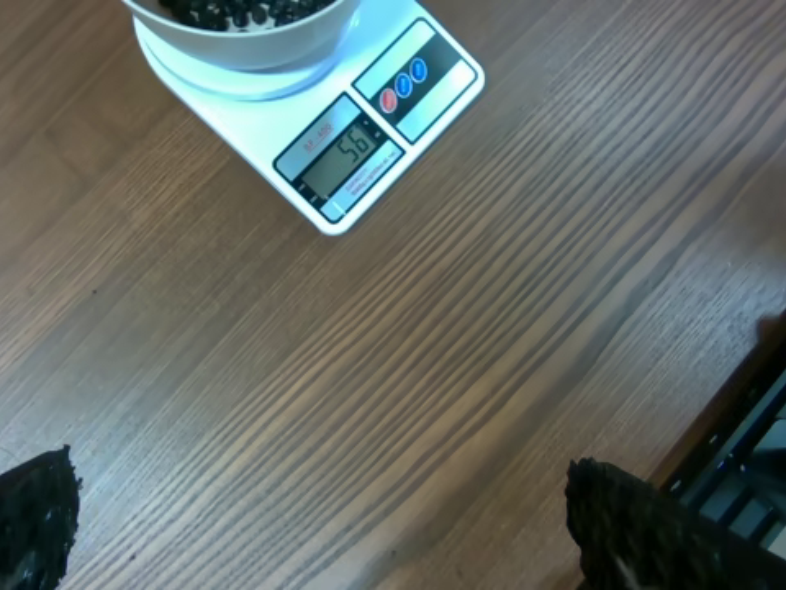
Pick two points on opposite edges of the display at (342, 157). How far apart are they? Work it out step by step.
Actual size ≈ 4.8 cm
Endpoints: (313, 188), (367, 133)
Apparent size = √((367 - 313)² + (188 - 133)²) = 77 px
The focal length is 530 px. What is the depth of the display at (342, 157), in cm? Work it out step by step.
Depth = focal length · actual size / apparent size = 530 · 4.8 / 77 = 33.0 cm
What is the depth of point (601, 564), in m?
0.090
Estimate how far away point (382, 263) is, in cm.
34.0
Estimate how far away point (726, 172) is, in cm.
35.1
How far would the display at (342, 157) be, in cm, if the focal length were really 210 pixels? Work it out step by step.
Depth = focal length · actual size / apparent size = 210 · 4.8 / 77 = 13.1 cm
